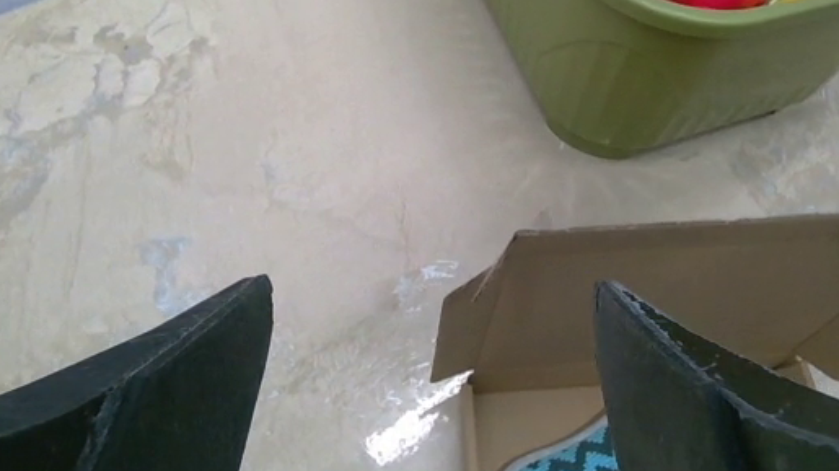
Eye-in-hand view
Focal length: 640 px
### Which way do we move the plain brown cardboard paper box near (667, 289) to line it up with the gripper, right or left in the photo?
left

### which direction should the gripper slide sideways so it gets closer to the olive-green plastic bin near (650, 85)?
right

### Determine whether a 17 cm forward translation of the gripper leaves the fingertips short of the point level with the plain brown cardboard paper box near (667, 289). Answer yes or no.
no

